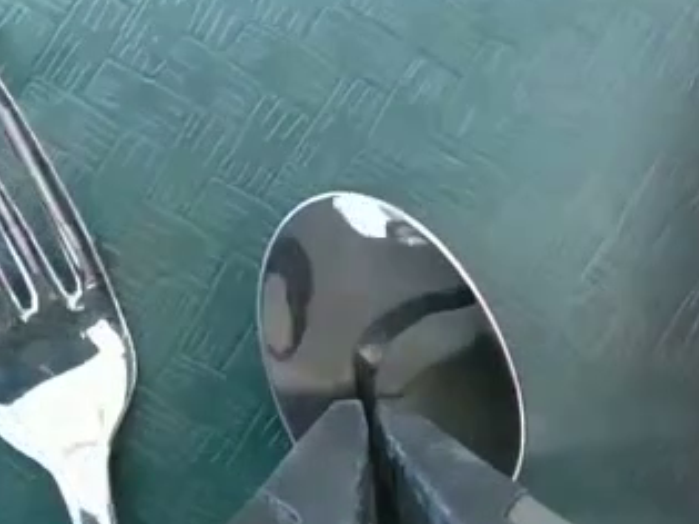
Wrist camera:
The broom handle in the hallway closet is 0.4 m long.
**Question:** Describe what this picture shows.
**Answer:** A gripper's dark jaws reach over a shiny metal spoon on a textured green surface, with a metal fork partly in view on the left.

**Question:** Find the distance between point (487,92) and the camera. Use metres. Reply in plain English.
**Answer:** The distance between the lens and point (487,92) is 0.12 meters.

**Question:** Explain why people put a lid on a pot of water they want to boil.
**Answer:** A lid traps heat and steam, so the water boils sooner.

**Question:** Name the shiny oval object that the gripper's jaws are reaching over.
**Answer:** It is a metal spoon.

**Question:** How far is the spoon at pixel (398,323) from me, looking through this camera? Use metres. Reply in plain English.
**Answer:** From the viewpoint of this photo, the spoon at pixel (398,323) is 0.12 meters away.

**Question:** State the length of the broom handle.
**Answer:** The broom handle is 0.4 m long.

